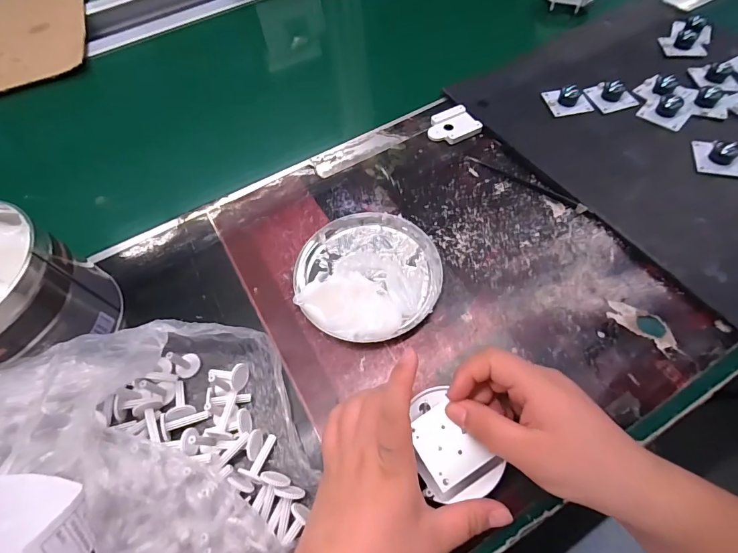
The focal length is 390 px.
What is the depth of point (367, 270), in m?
0.329
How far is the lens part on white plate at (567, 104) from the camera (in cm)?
43.5
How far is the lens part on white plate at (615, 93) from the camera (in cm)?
43.3
